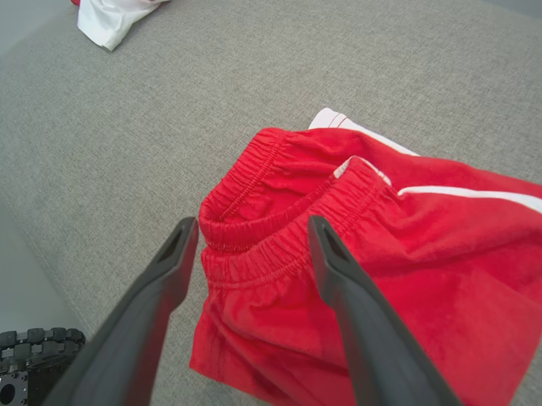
What's the distance from my viewpoint to pixel x=365, y=197?
(1) 0.410 meters
(2) 0.153 meters
(3) 0.251 meters
2
What's the distance from my viewpoint to pixel x=532, y=192?
(1) 0.102 meters
(2) 0.154 meters
(3) 0.232 meters
(4) 0.067 meters
2
What's the distance from my viewpoint to pixel x=342, y=54?
(1) 0.236 meters
(2) 0.424 meters
1
What's the distance from my viewpoint to pixel x=135, y=203?
(1) 0.032 meters
(2) 0.108 meters
(3) 0.198 meters
(4) 0.059 meters
3
What's the distance from my viewpoint to pixel x=386, y=219?
(1) 0.151 meters
(2) 0.073 meters
(3) 0.035 meters
(4) 0.313 meters
1
What's the distance from my viewpoint to pixel x=394, y=63?
(1) 0.227 meters
(2) 0.112 meters
(3) 0.079 meters
(4) 0.159 meters
1
What distance is pixel x=491, y=174 from the camera at?
(1) 0.109 meters
(2) 0.161 meters
2
